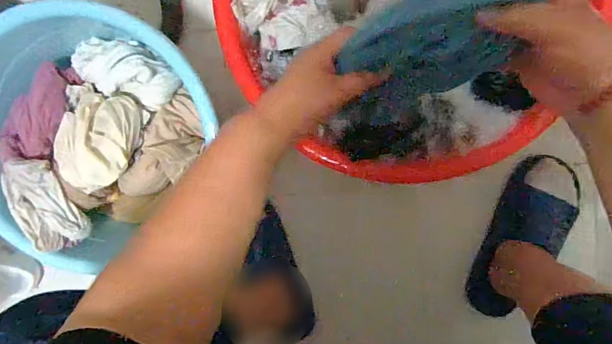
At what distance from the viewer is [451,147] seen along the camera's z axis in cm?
57.2

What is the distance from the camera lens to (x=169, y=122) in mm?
625

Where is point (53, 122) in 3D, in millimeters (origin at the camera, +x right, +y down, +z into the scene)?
(-373, -73, 622)

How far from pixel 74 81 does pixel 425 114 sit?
1.752 ft

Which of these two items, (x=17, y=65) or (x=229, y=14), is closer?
(x=229, y=14)

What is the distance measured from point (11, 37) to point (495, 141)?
681mm

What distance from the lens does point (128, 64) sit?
0.591m

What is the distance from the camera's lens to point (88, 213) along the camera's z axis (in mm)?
628

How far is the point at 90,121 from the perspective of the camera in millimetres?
592

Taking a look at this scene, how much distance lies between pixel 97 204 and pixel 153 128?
0.151 meters

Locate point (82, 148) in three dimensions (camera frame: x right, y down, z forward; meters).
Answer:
(-0.308, -0.033, 0.580)

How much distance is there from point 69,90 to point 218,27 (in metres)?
0.260

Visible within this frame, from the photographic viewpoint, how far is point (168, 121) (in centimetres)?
62.5

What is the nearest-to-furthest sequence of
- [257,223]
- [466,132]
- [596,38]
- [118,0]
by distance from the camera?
[596,38], [257,223], [466,132], [118,0]

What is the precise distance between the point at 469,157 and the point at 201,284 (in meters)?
0.406

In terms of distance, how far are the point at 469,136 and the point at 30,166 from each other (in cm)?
62.4

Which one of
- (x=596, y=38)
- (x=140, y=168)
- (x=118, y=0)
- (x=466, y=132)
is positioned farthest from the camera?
(x=118, y=0)

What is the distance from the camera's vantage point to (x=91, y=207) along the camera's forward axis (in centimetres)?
63.5

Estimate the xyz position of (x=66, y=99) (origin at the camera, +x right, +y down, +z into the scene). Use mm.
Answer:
(-358, -109, 630)

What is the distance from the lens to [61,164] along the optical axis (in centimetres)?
59.8

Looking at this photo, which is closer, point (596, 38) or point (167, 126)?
point (596, 38)

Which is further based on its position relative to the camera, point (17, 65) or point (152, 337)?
point (17, 65)

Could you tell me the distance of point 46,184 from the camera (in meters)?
0.600
